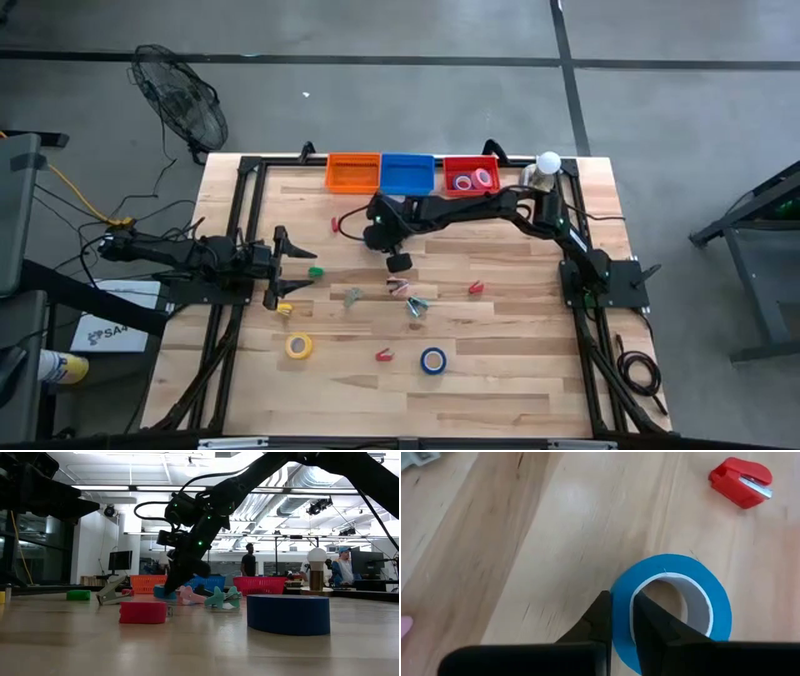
- Is it pixel (631, 540) or pixel (477, 594) that's closer to the camera? Tell me briefly.
- It looks like pixel (477, 594) is nearer.
- Kindly provide the distance between pixel (657, 506) and the blue tape roll at (670, 564). Tell me briefly.
- Estimated: 55 mm.
- Compute the depth of the blue tape roll at (670, 564) in camera coordinates. Tell me briefly.
- Roughly 101 mm from the viewpoint.
- Which object lies further away from the lens, pixel (657, 506) or pixel (788, 481)? Tell me briefly.
- pixel (788, 481)
- Checking: how far is pixel (418, 485) from my camera right now? Tell me briefly.
- 113 mm or so.
- Estimate depth: pixel (529, 553). Tell me briefly.
- Looks like 118 mm.
